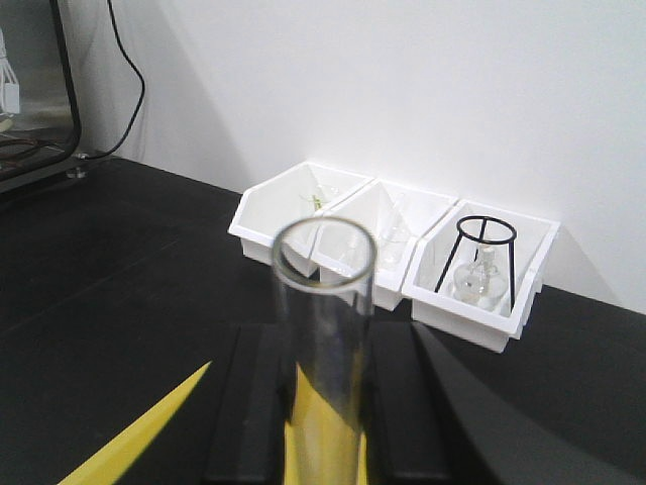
lens-to-point at x=554, y=144 distance: 73.6 centimetres.
the point at x=305, y=348 to the point at x=570, y=30 dist: 72.1 centimetres.
depth to the point at x=370, y=156: 90.7 centimetres.
the point at x=280, y=161 z-depth: 102.5 centimetres.
camera proximity the point at x=305, y=348 vs the point at x=570, y=30: The point at x=305, y=348.
camera depth of the point at x=586, y=85: 68.5 centimetres.
the point at x=618, y=121 observed depth: 68.2 centimetres.
